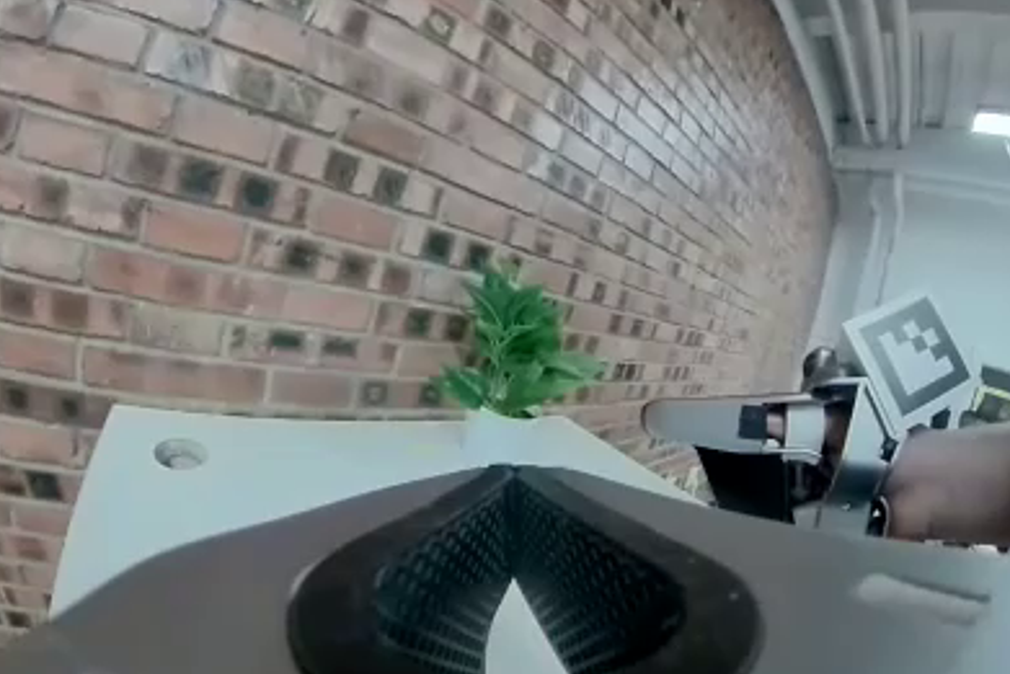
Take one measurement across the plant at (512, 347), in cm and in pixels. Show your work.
Physical size ≈ 19.0 cm
Endpoints: (448, 397), (558, 312)
Size in the image = √((558 - 448)² + (397 - 312)²) = 139 px
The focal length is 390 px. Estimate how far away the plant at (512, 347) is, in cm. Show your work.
Distance = focal length × physical size / size in the image = 390 × 19.0 / 139 = 53.3 cm
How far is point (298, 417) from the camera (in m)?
0.494
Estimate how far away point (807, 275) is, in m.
2.174
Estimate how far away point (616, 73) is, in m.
0.718
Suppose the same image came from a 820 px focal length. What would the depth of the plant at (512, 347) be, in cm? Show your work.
Distance = focal length × physical size / size in the image = 820 × 19.0 / 139 = 112.1 cm
